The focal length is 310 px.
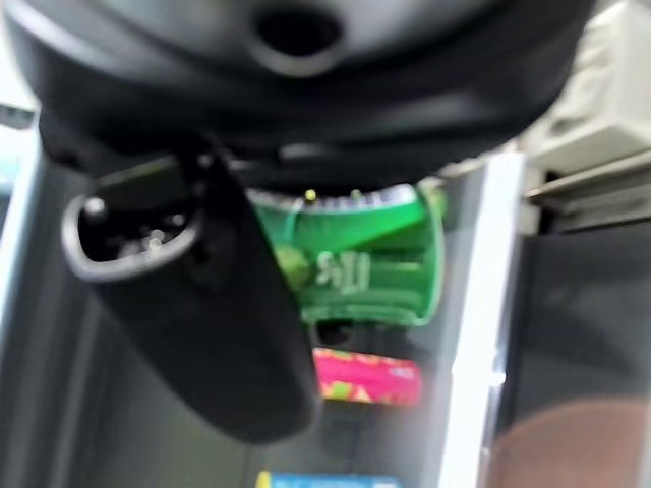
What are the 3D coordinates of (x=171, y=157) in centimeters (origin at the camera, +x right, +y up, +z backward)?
(-2.4, 1.6, -4.9)

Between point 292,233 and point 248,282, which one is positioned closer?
point 248,282

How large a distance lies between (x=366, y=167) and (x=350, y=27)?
2.9 cm

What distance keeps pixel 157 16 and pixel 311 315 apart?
7.2 centimetres

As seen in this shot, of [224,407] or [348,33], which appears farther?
[224,407]

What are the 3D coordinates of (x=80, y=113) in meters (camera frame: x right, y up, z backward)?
(-0.037, 0.022, -0.047)

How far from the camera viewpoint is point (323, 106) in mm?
46

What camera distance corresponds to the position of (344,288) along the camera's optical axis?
0.088m

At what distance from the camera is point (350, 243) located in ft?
0.290

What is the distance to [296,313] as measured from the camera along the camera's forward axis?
0.069m

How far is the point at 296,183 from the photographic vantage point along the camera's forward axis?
0.074m

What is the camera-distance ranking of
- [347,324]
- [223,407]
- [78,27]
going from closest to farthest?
[78,27], [223,407], [347,324]

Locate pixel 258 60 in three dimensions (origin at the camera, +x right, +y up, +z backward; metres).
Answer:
(-0.009, 0.027, -0.042)

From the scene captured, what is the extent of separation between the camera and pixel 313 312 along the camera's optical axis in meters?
0.089

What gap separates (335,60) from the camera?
1.65 inches

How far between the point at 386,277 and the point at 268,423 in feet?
0.159

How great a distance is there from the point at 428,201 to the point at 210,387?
7.3 cm

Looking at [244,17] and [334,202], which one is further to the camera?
[334,202]

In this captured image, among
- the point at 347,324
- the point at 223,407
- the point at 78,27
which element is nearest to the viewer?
the point at 78,27

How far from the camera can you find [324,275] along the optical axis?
0.089 meters

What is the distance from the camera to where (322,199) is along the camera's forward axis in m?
0.087
